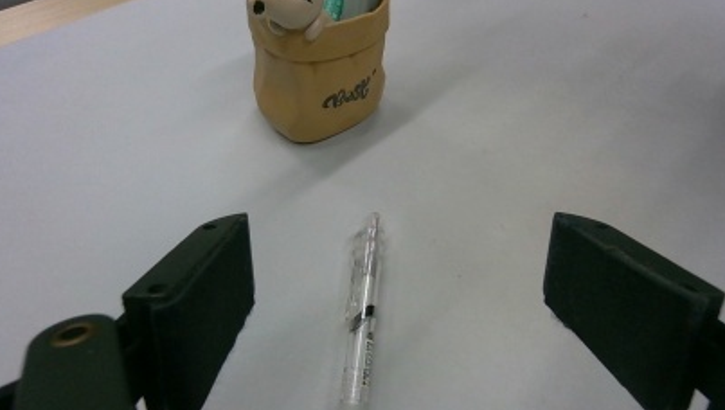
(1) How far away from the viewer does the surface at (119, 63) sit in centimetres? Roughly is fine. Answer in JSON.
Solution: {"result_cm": 29}
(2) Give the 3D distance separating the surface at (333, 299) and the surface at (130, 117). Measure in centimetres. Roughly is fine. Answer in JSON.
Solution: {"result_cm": 19}
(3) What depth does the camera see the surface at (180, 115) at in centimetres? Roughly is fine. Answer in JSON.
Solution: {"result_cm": 26}
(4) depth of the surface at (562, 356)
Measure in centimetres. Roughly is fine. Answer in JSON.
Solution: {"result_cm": 18}
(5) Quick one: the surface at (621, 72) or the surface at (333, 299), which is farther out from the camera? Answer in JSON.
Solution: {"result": "surface at (621, 72)"}
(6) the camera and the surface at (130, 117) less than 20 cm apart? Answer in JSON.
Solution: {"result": false}
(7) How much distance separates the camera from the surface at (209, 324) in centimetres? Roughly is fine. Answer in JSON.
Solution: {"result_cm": 8}
